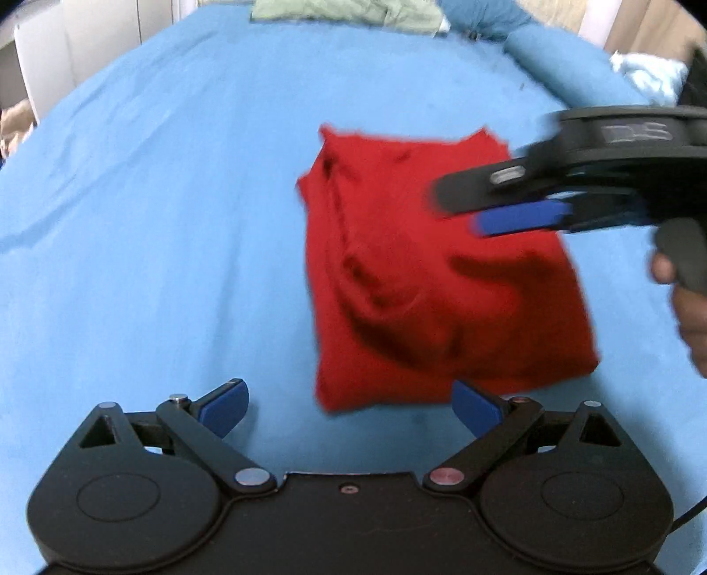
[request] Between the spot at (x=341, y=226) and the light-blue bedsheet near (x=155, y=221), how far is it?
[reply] around 15.2 cm
